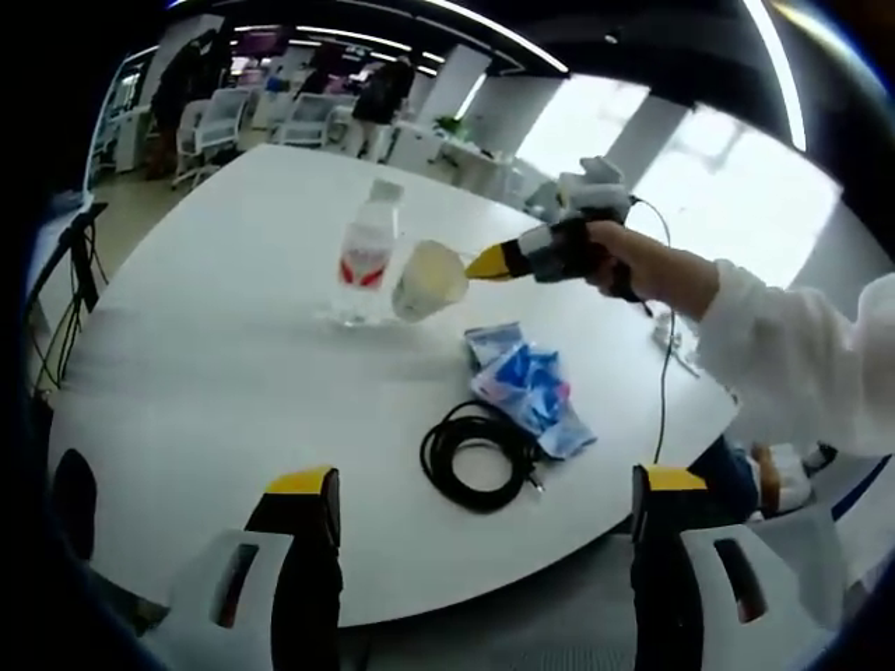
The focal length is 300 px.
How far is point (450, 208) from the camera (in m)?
0.826
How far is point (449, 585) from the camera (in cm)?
18.5
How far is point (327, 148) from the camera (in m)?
2.189
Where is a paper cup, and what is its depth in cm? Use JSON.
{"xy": [434, 283], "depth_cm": 29.5}
